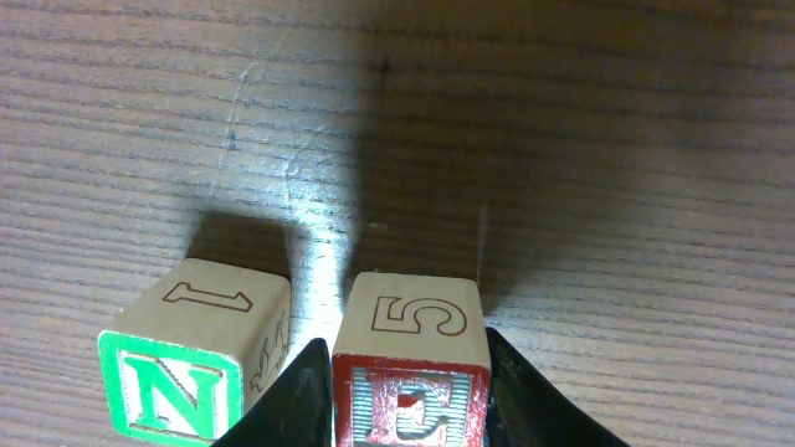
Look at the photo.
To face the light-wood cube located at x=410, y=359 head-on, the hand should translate 0.004 meters right and 0.016 meters up.
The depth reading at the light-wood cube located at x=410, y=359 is 0.076 meters.
